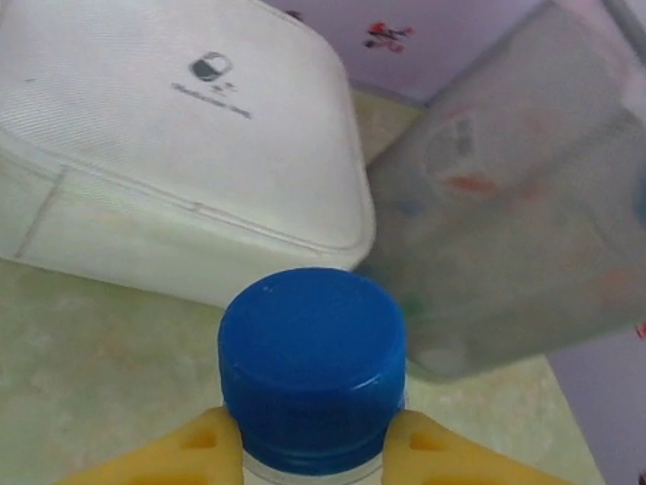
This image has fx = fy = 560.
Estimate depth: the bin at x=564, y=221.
36.4 centimeters.
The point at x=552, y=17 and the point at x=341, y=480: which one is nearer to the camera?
The point at x=341, y=480.
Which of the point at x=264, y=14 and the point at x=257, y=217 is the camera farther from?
The point at x=264, y=14.
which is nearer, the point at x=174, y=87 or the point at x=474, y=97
The point at x=174, y=87.
